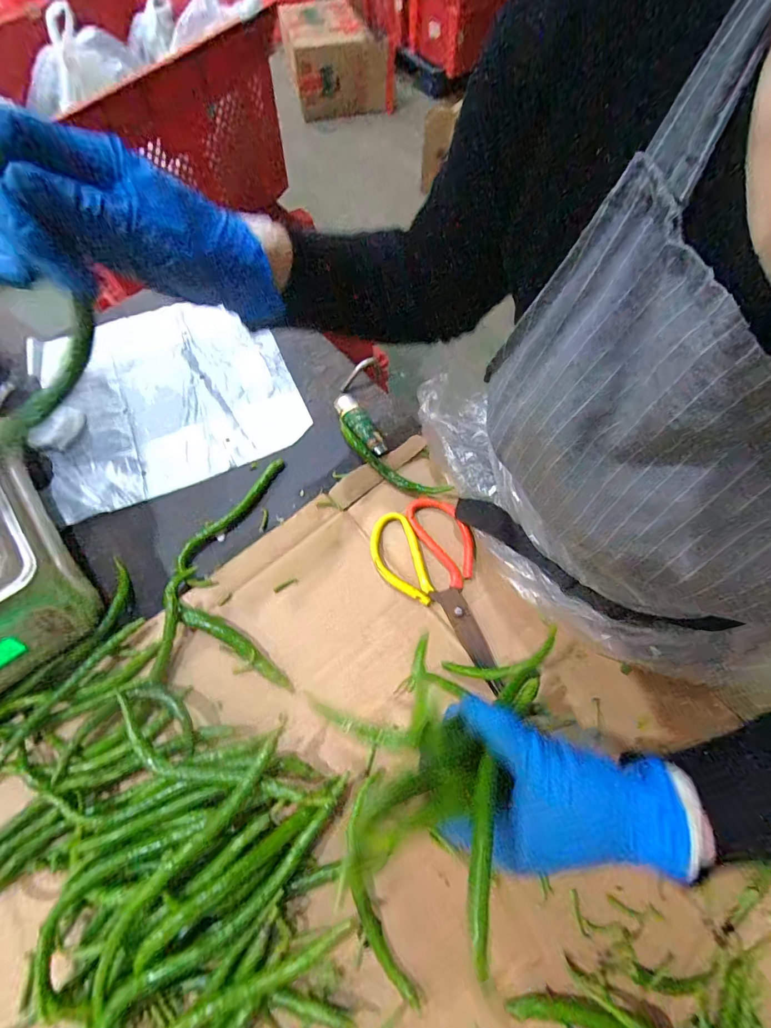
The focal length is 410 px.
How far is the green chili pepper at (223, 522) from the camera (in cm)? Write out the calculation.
Opposite edges: (175, 569), (285, 463)
Physical span ~ 17.9 cm
Apparent span = sqrt((285 - 175)**2 + (569 - 463)**2) = 153 px
Distance = focal length * physical span / apparent span = 410 * 17.9 / 153 = 48.0 cm
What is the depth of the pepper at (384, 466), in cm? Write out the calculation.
Opposite edges: (340, 422), (448, 491)
Physical span ~ 15.4 cm
Apparent span = sqrt((448 - 340)**2 + (491 - 422)**2) = 128 px
Distance = focal length * physical span / apparent span = 410 * 15.4 / 128 = 49.3 cm
